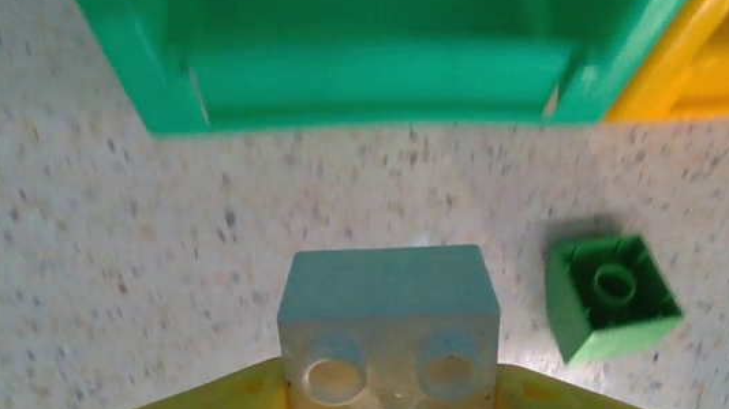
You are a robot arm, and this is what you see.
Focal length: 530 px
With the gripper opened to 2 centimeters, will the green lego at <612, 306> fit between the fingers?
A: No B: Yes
A
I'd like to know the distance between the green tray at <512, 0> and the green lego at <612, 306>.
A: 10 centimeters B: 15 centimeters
A
